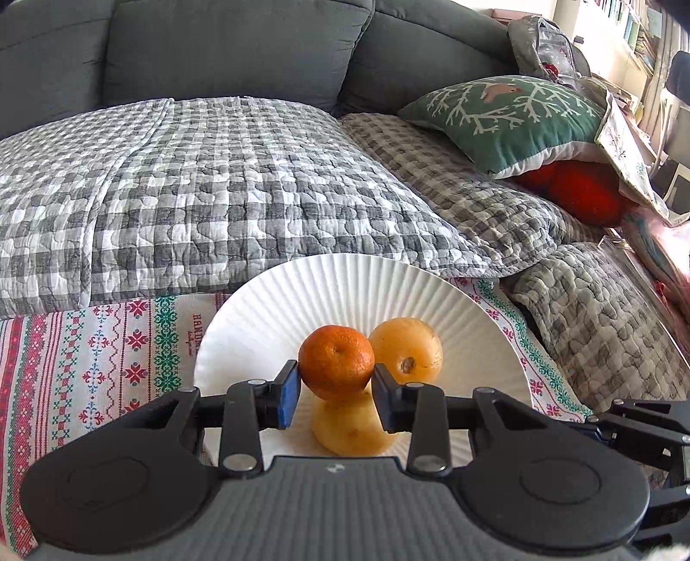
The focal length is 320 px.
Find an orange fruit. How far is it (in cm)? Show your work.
Position in the image: (336, 357)
Edges: (298, 362), (374, 362)
Span in pixels = 374 - 298 = 76 px
Actual span: about 3.4 cm
Depth = focal length * actual span / span in pixels = 320 * 3.4 / 76 = 14.3 cm
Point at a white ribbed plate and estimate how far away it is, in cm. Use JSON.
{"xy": [259, 330], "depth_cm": 20.1}
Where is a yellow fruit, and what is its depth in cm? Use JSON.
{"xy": [348, 427], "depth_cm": 15.5}
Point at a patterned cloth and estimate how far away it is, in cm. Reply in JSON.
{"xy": [73, 370], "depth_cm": 16.6}
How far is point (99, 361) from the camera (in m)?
0.178
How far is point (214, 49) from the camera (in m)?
0.475
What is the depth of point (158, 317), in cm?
21.7
